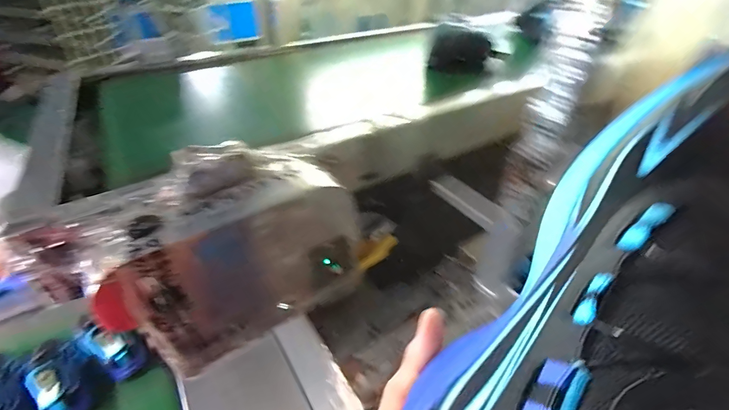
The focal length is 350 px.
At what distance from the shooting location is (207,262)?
0.37 meters

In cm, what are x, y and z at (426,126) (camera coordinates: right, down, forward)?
(9.5, -12.0, 53.6)

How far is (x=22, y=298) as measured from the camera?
42.28 inches

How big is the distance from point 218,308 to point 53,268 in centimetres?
16.3

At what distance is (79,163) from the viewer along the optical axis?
1.907 ft

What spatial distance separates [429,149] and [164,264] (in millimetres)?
405

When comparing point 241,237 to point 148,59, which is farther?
point 148,59

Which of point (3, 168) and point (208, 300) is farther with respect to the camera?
point (3, 168)

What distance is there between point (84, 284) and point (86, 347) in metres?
0.69

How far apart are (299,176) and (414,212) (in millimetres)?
265

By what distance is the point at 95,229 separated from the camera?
34.9 cm

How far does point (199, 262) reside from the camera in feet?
1.19

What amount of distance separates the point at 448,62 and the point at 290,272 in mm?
572

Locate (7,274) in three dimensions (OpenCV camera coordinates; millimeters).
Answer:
(-1079, 211, 1056)

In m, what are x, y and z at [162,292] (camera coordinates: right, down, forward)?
(-0.203, 0.088, 0.350)

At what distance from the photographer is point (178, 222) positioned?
0.35 m

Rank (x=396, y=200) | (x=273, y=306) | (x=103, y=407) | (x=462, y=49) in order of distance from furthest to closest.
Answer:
(x=103, y=407) → (x=462, y=49) → (x=396, y=200) → (x=273, y=306)

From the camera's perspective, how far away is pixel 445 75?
2.549ft

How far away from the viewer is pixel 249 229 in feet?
1.23

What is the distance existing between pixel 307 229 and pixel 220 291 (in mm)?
121

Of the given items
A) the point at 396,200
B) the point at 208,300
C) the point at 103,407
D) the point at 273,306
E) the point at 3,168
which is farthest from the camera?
the point at 3,168

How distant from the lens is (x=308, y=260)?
0.45 meters

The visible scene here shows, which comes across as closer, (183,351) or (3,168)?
(183,351)
